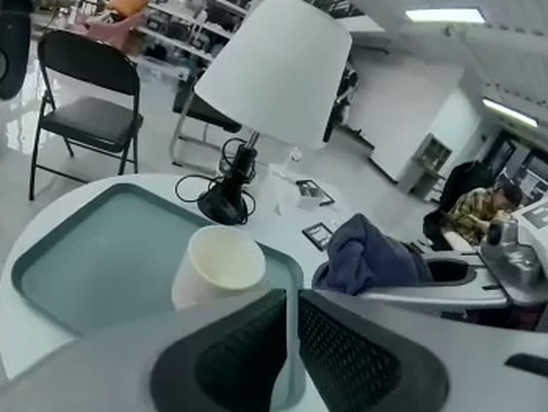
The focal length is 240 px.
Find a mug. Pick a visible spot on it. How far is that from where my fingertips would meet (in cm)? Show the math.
Where the fingertips would meet: at (305, 283), depth ≈ 11.0 cm
Mug: at (221, 265), depth ≈ 23.4 cm
Ahead = object depth - fingertip depth = 23.4 - 11.0 = 12.4 cm
Right of the fingertips ≈ -7.9 cm
Down from the fingertips ≈ 4.2 cm
Straight-line distance = √(ahead² + right² + down²) = √(12.4² + (-7.9)² + 4.2²) = 15.3 cm
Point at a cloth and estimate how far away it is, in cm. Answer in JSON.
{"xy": [364, 259], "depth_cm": 16.7}
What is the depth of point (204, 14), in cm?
285.3
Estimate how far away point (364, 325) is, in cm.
6.9
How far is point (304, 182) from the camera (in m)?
1.31
